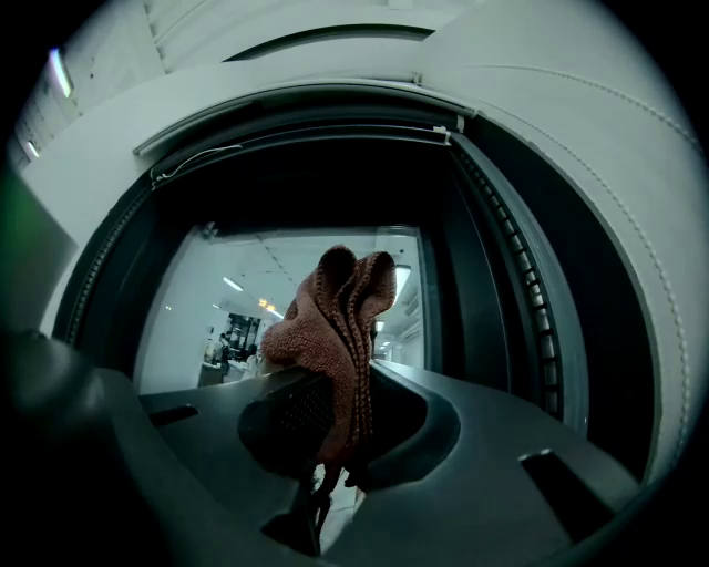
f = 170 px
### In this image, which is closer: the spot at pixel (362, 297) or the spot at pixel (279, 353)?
The spot at pixel (279, 353).

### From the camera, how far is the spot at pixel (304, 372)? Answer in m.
0.079 m.

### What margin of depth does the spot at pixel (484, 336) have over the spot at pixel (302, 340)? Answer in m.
0.027 m.

